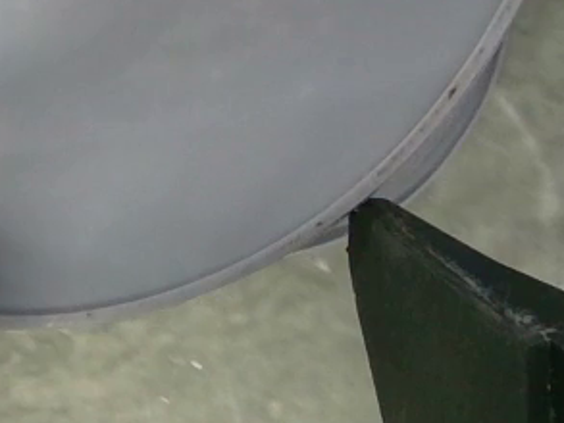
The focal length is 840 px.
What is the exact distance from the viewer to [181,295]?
143 millimetres

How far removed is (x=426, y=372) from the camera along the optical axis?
0.118 meters

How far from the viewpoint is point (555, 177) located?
0.395 metres

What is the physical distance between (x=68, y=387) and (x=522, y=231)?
0.761ft

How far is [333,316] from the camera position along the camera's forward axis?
16.18 inches

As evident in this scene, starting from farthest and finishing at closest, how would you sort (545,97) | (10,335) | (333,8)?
(10,335)
(545,97)
(333,8)

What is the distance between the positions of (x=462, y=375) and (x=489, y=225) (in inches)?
11.92

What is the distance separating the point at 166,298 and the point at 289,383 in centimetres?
28.2

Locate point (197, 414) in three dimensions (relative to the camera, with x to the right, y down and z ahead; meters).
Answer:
(-0.043, 0.099, 0.423)

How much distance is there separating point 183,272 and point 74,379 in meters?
0.307

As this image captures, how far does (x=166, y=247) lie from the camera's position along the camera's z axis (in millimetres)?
145

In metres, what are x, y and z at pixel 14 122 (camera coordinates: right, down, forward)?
(-0.049, -0.016, 0.148)

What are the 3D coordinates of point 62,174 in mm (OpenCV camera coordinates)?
(-39, -6, 147)

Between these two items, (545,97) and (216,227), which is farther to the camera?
(545,97)

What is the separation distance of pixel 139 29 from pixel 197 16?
1.1cm

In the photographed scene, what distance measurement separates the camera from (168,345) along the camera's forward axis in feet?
1.380

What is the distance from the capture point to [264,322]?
1.360ft

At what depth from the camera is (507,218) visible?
0.399m

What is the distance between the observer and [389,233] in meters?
0.132

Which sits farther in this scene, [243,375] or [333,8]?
[243,375]

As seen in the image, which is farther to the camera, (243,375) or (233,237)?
(243,375)

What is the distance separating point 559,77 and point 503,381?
321 millimetres

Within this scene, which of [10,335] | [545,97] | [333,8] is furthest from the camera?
[10,335]
